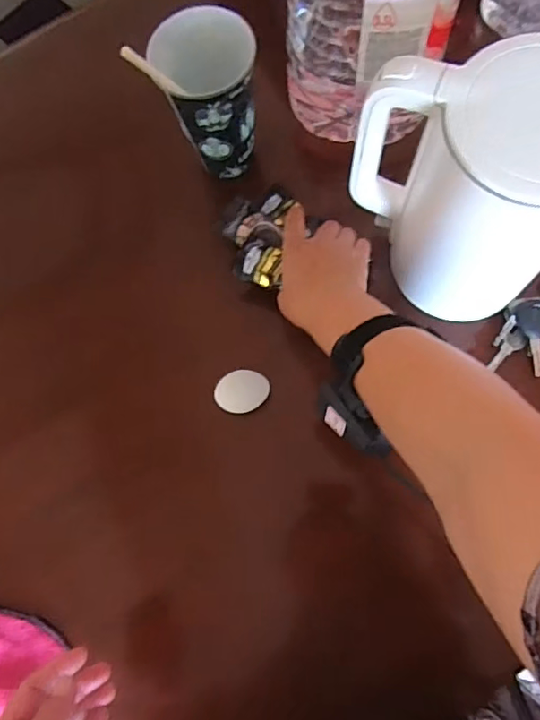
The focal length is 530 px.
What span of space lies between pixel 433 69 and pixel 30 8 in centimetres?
105.5

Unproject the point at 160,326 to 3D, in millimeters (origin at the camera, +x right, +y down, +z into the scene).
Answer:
(-123, -38, 598)

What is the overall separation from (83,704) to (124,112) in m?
0.60

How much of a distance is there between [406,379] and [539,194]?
0.15m

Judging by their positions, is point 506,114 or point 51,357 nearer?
point 506,114

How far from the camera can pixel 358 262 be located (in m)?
0.48

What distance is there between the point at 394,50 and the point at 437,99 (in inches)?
5.53

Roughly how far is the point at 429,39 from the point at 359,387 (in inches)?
12.50

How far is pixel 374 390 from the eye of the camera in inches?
14.10

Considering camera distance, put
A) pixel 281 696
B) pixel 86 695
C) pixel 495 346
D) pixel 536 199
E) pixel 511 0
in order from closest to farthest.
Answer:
pixel 536 199, pixel 86 695, pixel 495 346, pixel 511 0, pixel 281 696

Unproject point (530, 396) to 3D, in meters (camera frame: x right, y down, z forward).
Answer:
(0.256, 0.036, 0.523)

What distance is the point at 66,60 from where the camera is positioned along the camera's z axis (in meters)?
0.66

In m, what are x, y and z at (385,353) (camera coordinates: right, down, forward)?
(0.077, -0.005, 0.354)

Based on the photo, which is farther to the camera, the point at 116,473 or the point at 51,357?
the point at 51,357

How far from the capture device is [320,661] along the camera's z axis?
2.403ft

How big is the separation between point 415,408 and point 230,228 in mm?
295

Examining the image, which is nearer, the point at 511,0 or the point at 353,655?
the point at 511,0

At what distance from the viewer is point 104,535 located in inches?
21.10

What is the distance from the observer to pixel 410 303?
54.7 centimetres

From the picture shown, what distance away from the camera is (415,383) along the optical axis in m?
0.33

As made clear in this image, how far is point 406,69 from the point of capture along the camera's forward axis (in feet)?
1.19

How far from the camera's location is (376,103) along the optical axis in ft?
1.27

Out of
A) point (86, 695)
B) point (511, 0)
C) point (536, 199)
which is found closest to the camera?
point (536, 199)
